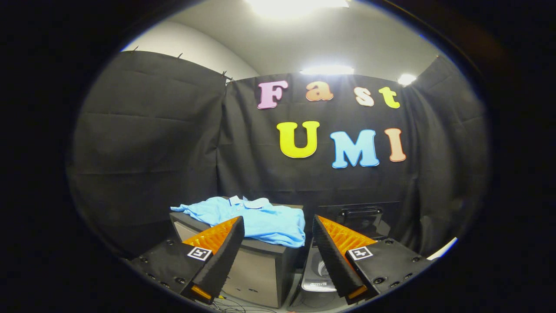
the light blue polo shirt @ (256, 218) camera range - 346 millimeters
depth to the point at (288, 158) - 1058 millimeters
sensor-to-point at (329, 64) distance - 1904 millimeters
farthest of the point at (377, 158) and the point at (205, 243) - the point at (377, 158)
camera-to-point at (284, 235) distance - 266 millimeters
depth reading for the point at (221, 118) - 1053 millimeters
the point at (371, 229) z distance from camera - 429 millimeters
